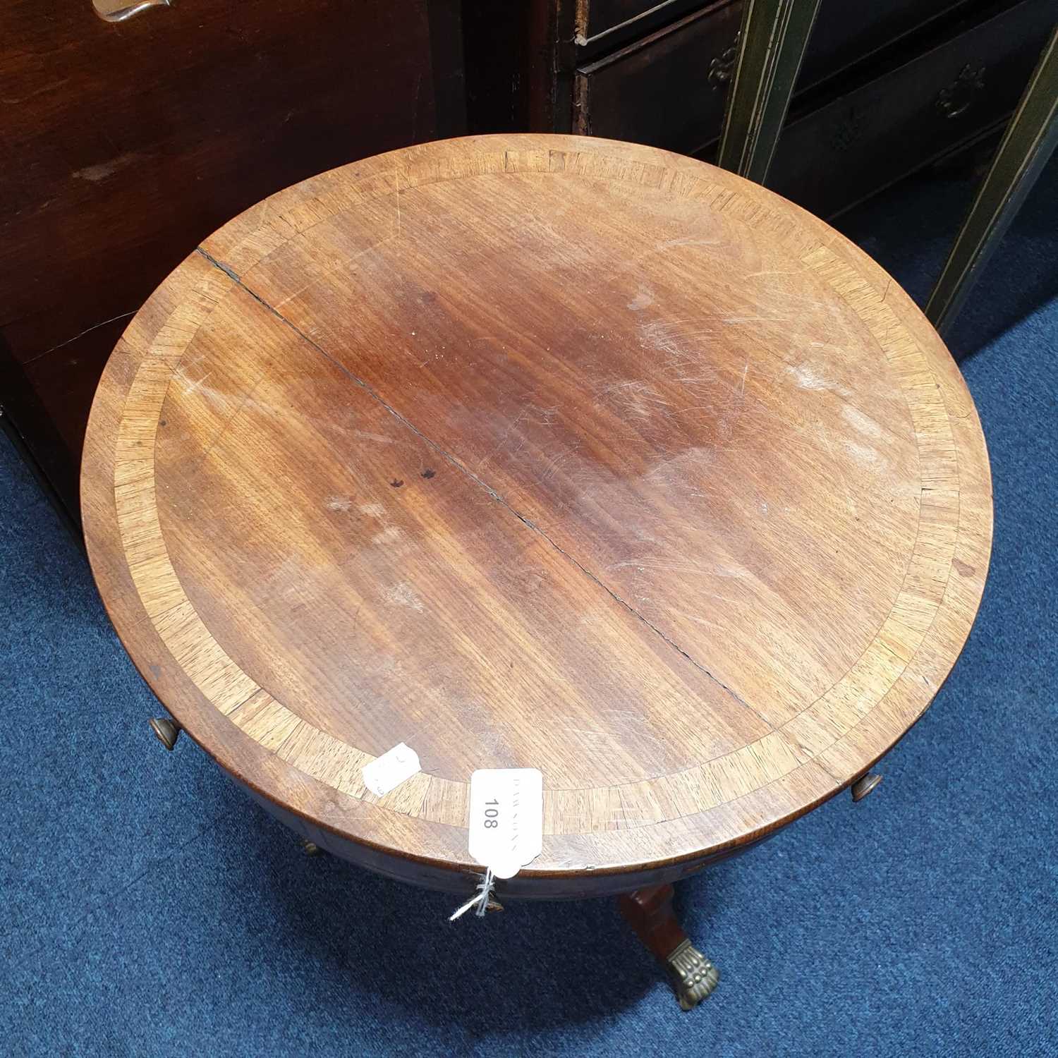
The physical width of the circular tabletop comes out to 56 cm.
Measured from the camera, the circular tabletop is 96 cm away.
The breadth of the white auction tag near column 506, row 818 is about 4 cm.
